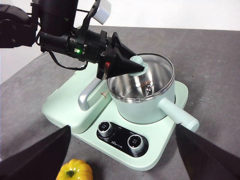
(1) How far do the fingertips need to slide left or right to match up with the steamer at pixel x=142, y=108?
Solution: right 4.1 cm
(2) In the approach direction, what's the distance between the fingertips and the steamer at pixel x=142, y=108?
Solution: 21.2 cm
